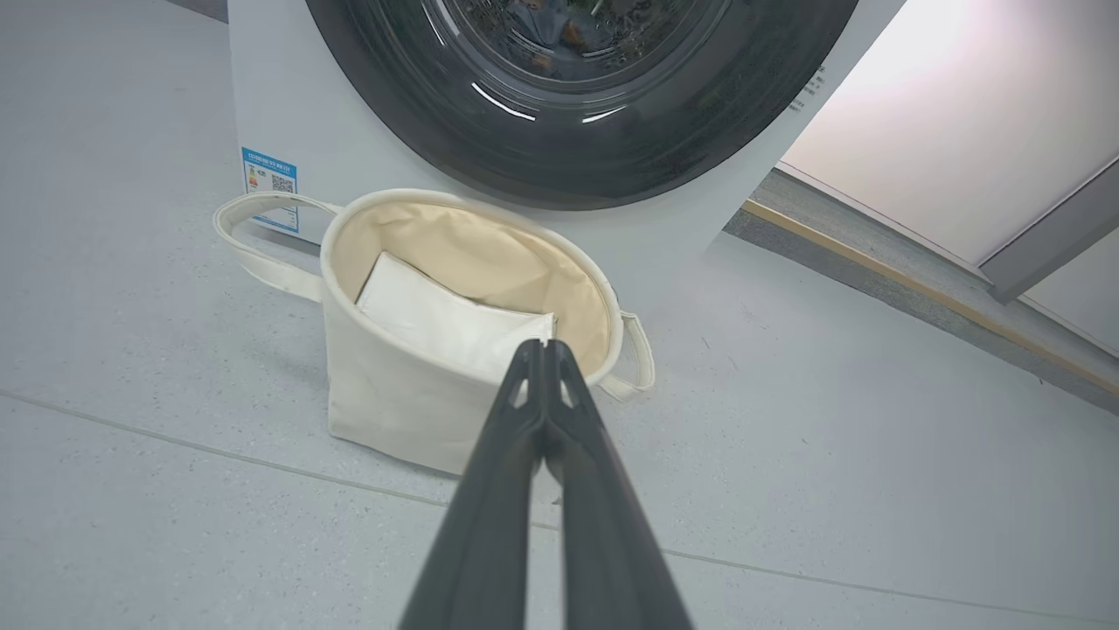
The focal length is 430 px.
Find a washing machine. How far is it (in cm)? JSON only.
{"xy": [608, 115], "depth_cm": 45.1}
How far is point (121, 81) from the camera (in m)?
0.757
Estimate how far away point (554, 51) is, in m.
0.529
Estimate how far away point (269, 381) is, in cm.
50.1
